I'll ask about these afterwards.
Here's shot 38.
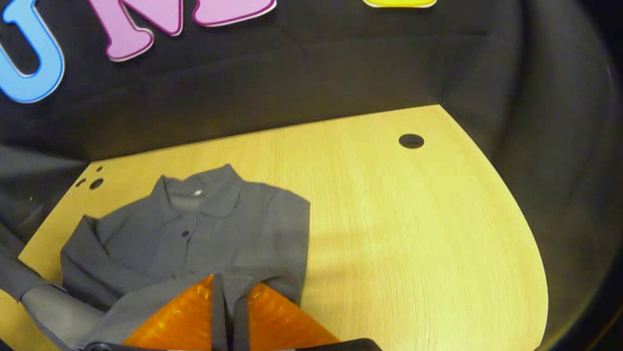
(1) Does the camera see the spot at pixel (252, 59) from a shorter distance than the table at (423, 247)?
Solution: Nope.
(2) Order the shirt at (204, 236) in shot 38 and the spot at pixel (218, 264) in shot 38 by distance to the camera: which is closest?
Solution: The spot at pixel (218, 264) in shot 38.
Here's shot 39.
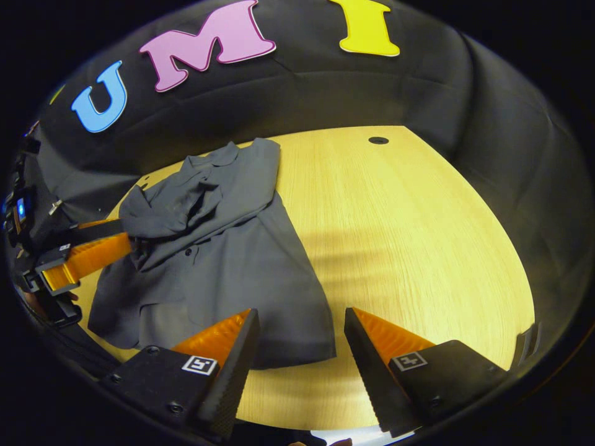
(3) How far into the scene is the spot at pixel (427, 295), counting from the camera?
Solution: 16.4 centimeters.
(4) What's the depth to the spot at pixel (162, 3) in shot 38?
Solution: 33.7 centimeters.
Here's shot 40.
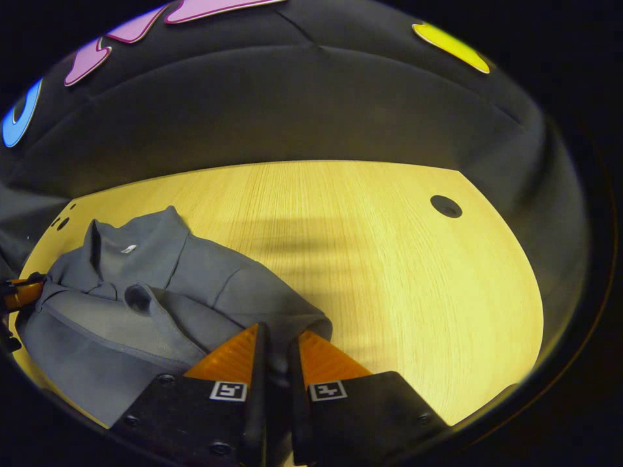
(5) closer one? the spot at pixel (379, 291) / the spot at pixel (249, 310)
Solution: The spot at pixel (249, 310).
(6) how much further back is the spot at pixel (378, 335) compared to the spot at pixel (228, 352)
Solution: 6.3 centimeters.
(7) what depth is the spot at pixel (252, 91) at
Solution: 22.8 centimeters.
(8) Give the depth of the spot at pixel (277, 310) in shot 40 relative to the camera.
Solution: 15.8 centimeters.
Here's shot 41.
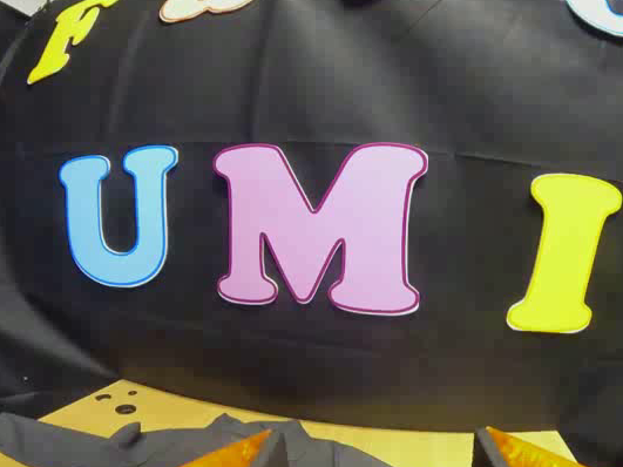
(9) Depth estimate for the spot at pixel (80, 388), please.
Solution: 85.7 centimeters.
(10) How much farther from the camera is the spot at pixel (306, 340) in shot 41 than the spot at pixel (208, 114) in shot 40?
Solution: 43.5 centimeters.
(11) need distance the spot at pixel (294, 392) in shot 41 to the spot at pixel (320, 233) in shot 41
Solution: 38.5 centimeters.
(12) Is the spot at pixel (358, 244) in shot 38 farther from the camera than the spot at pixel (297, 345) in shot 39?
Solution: Yep.
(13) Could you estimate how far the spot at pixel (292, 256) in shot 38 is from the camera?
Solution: 37.3 centimeters.
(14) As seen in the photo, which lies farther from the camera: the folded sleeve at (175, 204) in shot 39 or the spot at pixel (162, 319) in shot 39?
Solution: The folded sleeve at (175, 204) in shot 39.
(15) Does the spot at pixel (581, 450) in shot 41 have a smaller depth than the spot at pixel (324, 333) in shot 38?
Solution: Nope.
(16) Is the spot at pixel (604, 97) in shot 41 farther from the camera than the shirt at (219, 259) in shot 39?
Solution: Yep.
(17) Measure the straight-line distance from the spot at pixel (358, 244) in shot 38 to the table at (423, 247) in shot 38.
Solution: 10.4 centimeters.
